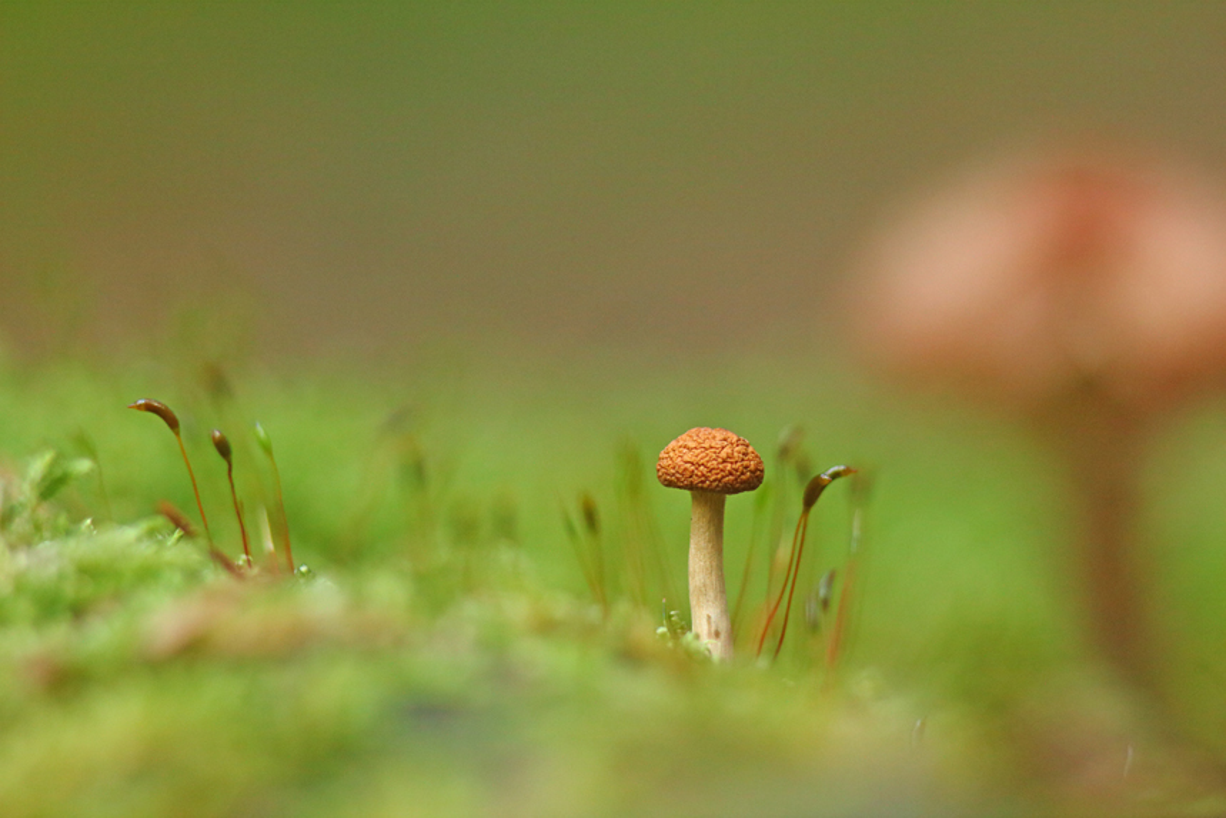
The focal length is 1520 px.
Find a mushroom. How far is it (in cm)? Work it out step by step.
Position in the image: (710, 487)
Edges: (710, 430), (715, 658)
Apparent span = sqrt((715 - 710)^2 + (658 - 430)^2) = 228 px
True span: about 2.0 cm
Depth = focal length * true span / apparent span = 1520 * 2.0 / 228 = 13.3 cm
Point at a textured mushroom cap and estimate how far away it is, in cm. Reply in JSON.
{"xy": [710, 463], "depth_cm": 13.3}
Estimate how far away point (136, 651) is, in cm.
10.2
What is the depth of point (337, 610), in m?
0.104
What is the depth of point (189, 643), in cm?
10.1
